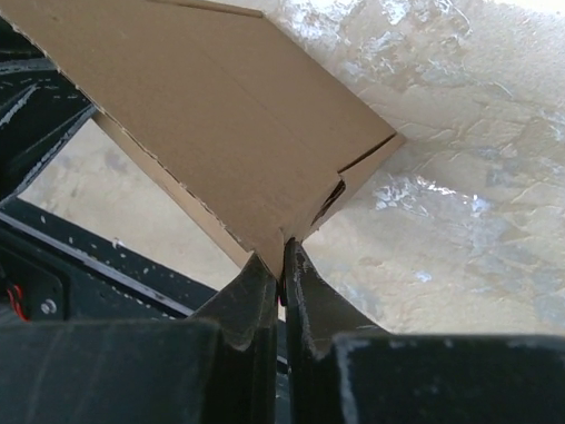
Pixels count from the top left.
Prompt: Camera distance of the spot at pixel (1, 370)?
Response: 1.3 inches.

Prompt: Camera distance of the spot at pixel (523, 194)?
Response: 8.5 inches.

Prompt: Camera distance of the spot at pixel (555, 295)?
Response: 8.9 inches.

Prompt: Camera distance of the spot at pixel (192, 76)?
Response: 5.6 inches.

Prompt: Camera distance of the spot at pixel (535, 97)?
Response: 7.9 inches.

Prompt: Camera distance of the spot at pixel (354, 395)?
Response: 1.2 inches.

